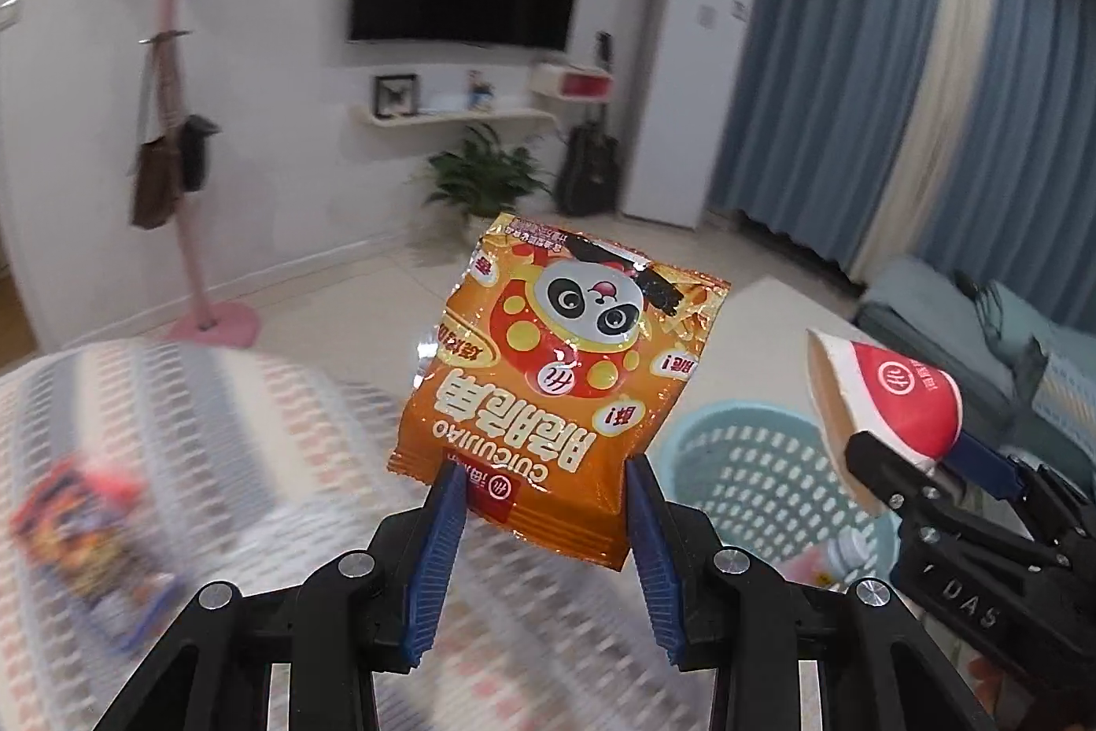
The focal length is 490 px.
What does the orange snack bag seen at <570, 341> measure across?
[A] 2.2 cm
[B] 3.9 cm
[C] 6.8 cm
[D] 11.9 cm
C

which one is more distant the basket seen at <754, 465> or the striped woven cloth seen at <544, 728>
[A] the striped woven cloth
[B] the basket
B

What's the distance to the orange snack bag seen at <570, 341> from the camera position?
[A] 14.0 cm
[B] 3.6 cm
[C] 7.1 cm
[D] 1.8 cm
A

